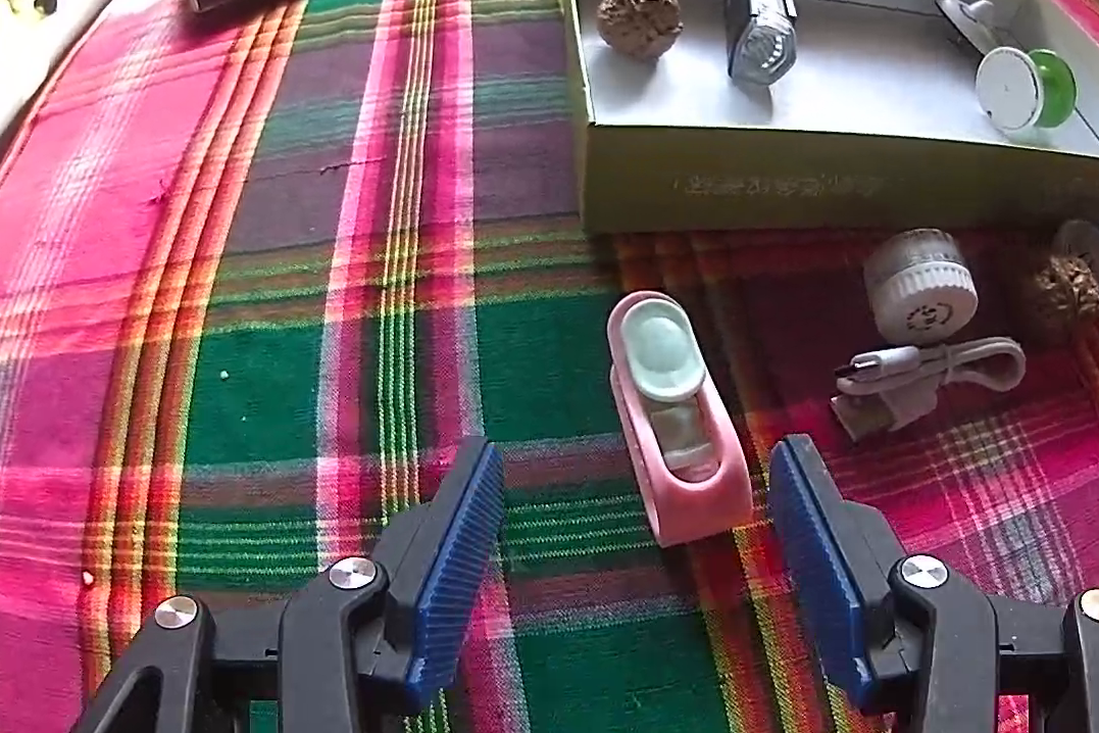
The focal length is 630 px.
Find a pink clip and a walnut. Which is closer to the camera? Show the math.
Pink clip: pixel (688, 473), depth ≈ 10.9 cm
Walnut: pixel (637, 17), depth ≈ 18.9 cm
Depths: 10.9 < 18.9
Closer to the camera: pink clip
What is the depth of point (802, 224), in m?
0.163
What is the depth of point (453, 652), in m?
0.077
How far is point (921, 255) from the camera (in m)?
0.136
